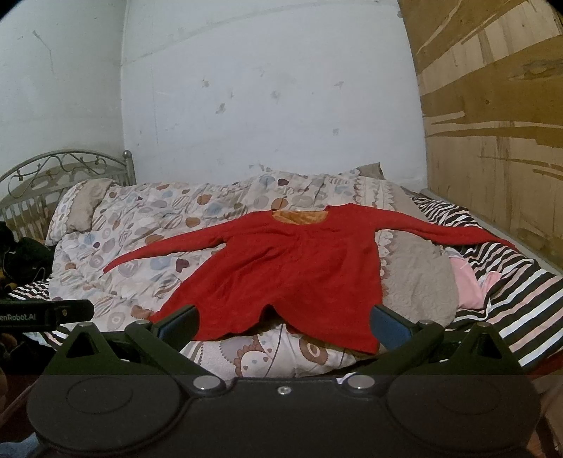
The image puts the surface at x=337, y=238 at a depth of 55.6 cm.
From the lens, the surface at x=496, y=309 is about 31.1 cm away.
As the crow flies, the surface at x=496, y=309 to the surface at x=337, y=238 is 35.3 cm.
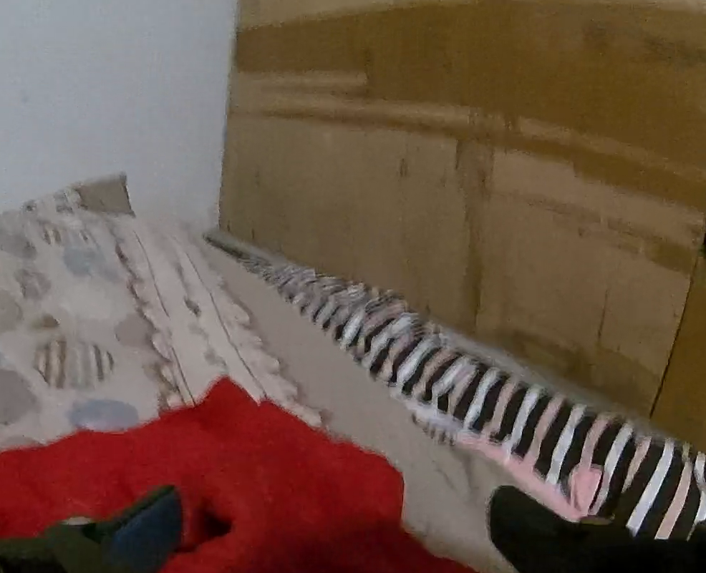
The image puts the surface at x=472, y=32 at a depth of 86.1 cm.
From the lens, the surface at x=581, y=80 is about 72.2 cm away.
As the crow flies, the surface at x=581, y=80 to the surface at x=492, y=463 is 61.1 cm.
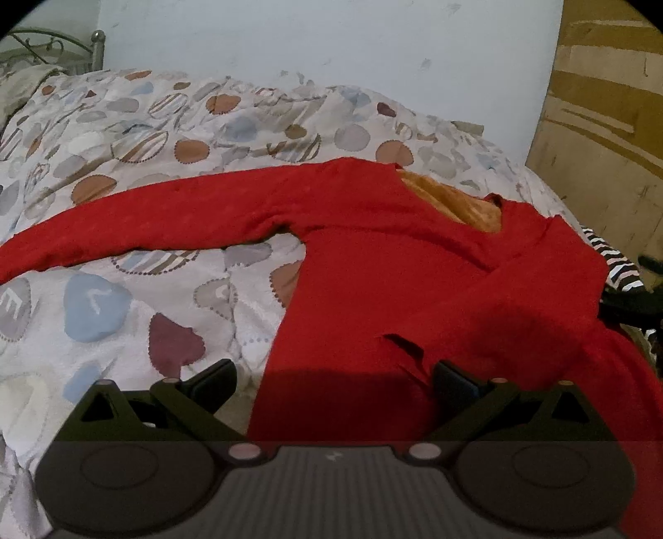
The image puts the surface at x=429, y=71 at a depth of 104.6 cm.
From the lens, the surface at x=197, y=138 is about 38.1 cm away.
As the crow flies, the surface at x=429, y=71 to the surface at x=319, y=299 is 133.5 cm.
